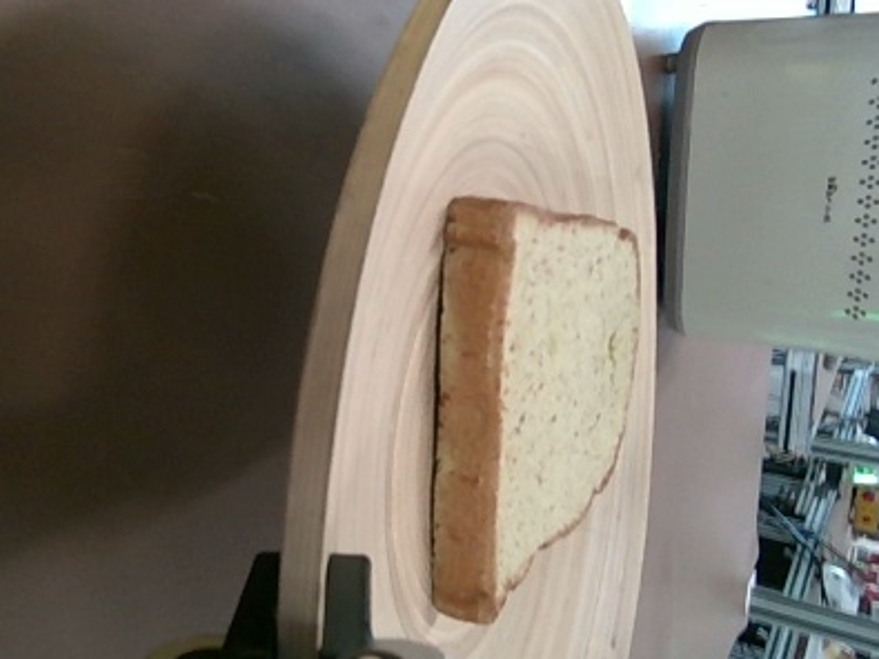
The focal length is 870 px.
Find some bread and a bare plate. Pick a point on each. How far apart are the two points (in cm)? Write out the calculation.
Bread: pixel (537, 286), depth ≈ 23.2 cm
Bare plate: pixel (512, 92), depth ≈ 23.6 cm
Offset across the image ≈ 5.3 cm
Depth offset = 23.6 − 23.2 = 0.4 cm
Distance = √(offset across the image² + depth offset²) = √(5.3² + 0.4²) = 5.3 cm
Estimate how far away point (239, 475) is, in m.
0.283
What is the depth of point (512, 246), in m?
0.216
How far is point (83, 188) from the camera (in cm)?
21.9
